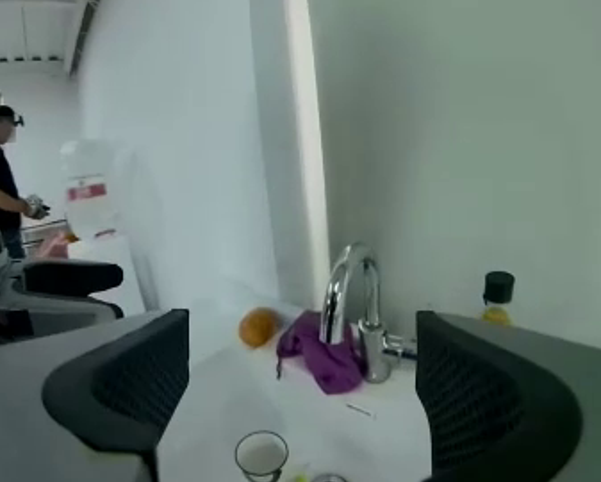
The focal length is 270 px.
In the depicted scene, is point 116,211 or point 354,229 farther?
point 116,211

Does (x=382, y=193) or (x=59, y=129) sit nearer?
(x=382, y=193)

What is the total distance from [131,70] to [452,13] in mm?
1273

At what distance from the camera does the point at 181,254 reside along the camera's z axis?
95.7cm

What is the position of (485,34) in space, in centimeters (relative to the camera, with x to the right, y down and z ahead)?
(29.4, -30.3, 28.6)

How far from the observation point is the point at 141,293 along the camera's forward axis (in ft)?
4.26

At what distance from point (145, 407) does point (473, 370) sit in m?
0.09

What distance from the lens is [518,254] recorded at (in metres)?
0.37

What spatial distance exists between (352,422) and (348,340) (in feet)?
0.45

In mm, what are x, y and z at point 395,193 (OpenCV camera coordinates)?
(184, -87, 501)

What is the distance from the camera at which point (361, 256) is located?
0.31m

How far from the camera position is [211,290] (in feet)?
2.82

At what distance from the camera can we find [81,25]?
1514 mm

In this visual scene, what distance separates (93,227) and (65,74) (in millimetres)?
2845

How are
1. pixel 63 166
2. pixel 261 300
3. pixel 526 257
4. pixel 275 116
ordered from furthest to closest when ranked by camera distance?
pixel 63 166 > pixel 261 300 > pixel 275 116 > pixel 526 257

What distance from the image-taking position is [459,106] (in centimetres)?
36.2

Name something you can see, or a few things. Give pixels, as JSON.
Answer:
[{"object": "cup", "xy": [263, 456]}]

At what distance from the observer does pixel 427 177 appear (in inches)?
17.51
